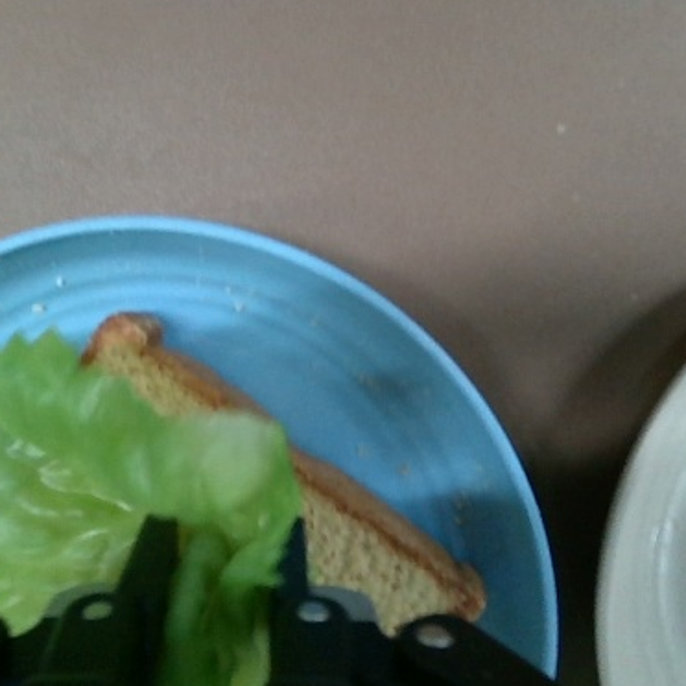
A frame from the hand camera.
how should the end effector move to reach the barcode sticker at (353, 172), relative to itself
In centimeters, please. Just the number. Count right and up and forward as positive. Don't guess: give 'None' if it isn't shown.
None
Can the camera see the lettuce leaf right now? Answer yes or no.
Yes
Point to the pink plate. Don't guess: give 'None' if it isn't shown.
None
